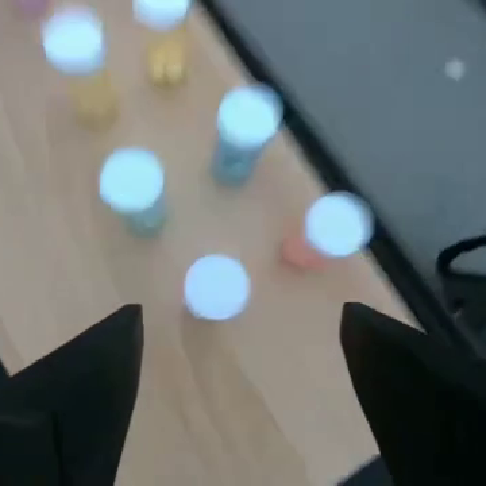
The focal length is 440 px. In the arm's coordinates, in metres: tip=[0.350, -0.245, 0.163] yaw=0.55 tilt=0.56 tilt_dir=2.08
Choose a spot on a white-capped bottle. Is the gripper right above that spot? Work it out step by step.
White-capped bottle: at (218, 286)
Where the gripper would land: (220, 324)
Error right in the picture ≈ -0.001 m
Error up in the picture ≈ 0.015 m
Picture right, in the arm's axes = (cos(yaw), sin(yaw)) = (cos(0.55), sin(0.55)) = (0.853, 0.523)
Picture up, in the arm's axes = (-sin(yaw), cos(yaw)) = (-0.523, 0.853)
Move = error right · picture right + error up · picture up = -0.001 · (0.853, 0.523) + 0.015 · (-0.523, 0.853) = (-0.009, 0.012) m
New position = tip + move = (0.350, -0.245) + (-0.009, 0.012) = (0.341, -0.233) m
Distance to move = √((-0.009)² + 0.012²) = 0.015 m
Lined up (within 0.02 m)? 0.015 < 0.02, so yes
